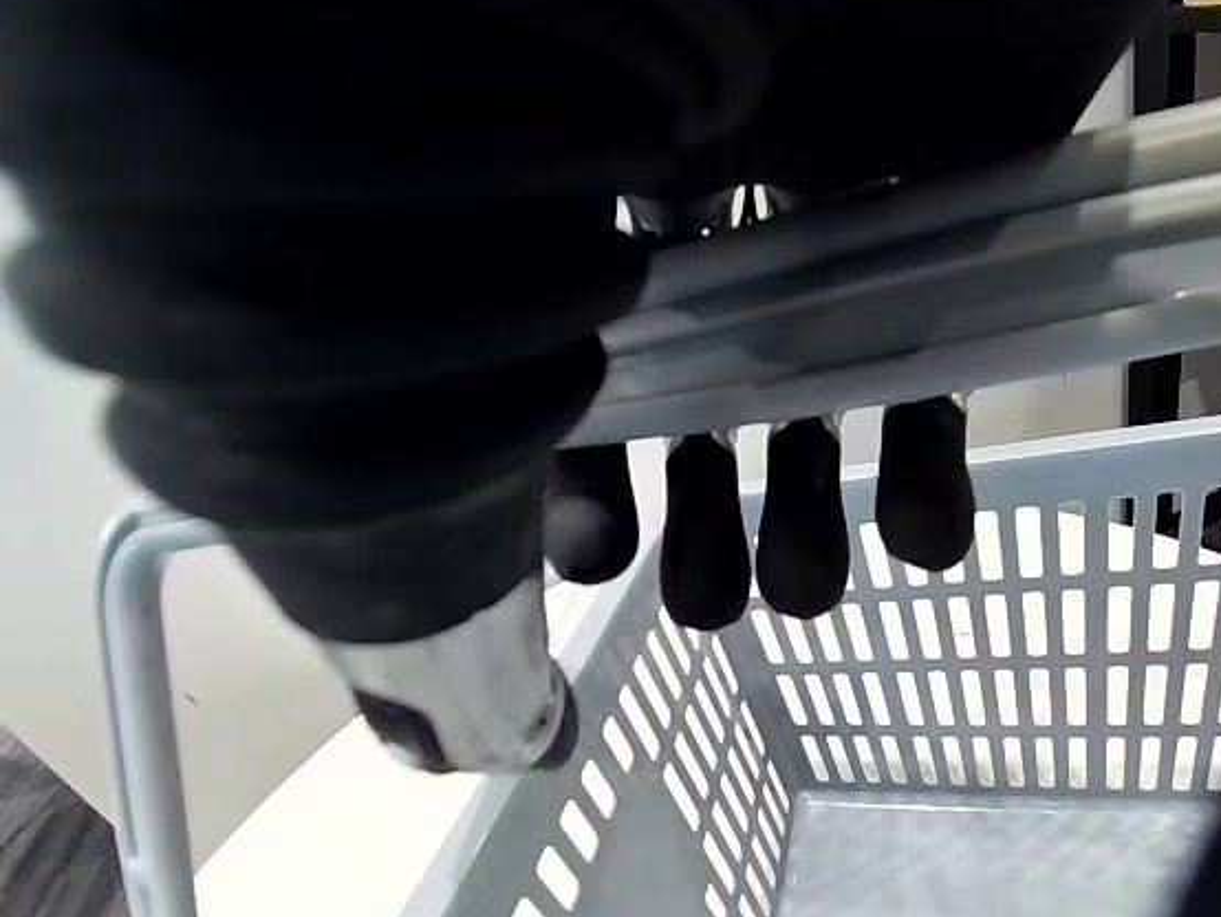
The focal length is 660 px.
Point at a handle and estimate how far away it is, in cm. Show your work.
Pixel: (990, 219)
Endpoints: (971, 181), (1011, 379)
Size in the image = √((1011 - 971)² + (379 - 181)²) = 202 px
Real size ≈ 2.6 cm
Distance from the camera = focal length × real size / size in the image = 660 × 2.6 / 202 = 8.5 cm
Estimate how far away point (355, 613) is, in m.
0.069
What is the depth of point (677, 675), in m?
0.276
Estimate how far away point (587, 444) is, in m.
0.099
